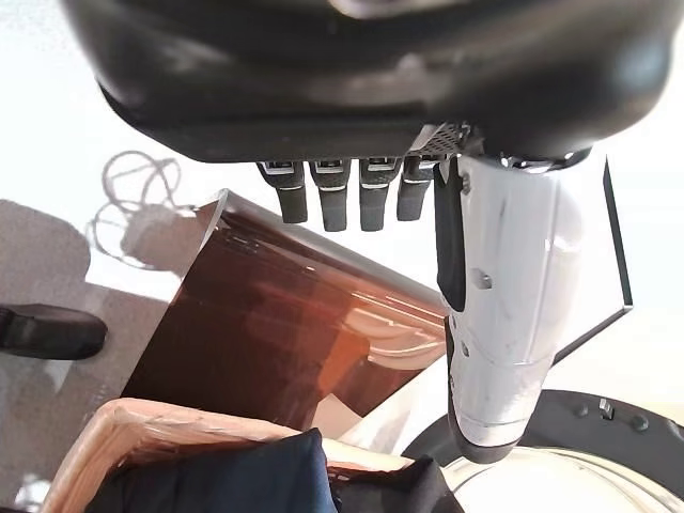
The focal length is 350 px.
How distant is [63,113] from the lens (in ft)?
1.395

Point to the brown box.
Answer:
[268, 320]

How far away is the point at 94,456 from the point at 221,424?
0.053 m

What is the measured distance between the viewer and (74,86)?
43.1 centimetres

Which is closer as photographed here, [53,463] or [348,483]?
[348,483]

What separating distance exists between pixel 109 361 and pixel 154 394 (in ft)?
0.699

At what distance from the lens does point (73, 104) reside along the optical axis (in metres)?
0.430

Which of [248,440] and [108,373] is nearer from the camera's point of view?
[248,440]

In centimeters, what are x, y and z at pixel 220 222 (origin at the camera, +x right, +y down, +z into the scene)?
(-8.3, -1.9, 22.5)

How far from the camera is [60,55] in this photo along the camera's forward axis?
1.390 feet

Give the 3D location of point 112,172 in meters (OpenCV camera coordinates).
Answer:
(-0.306, -0.103, 0.449)

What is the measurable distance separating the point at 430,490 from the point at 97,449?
174 millimetres

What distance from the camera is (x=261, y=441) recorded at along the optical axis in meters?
0.178

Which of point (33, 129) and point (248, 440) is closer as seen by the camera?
point (248, 440)

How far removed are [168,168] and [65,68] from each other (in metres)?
0.159

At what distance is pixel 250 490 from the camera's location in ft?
0.523

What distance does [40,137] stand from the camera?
1.356 feet

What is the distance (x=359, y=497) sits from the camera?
207 mm
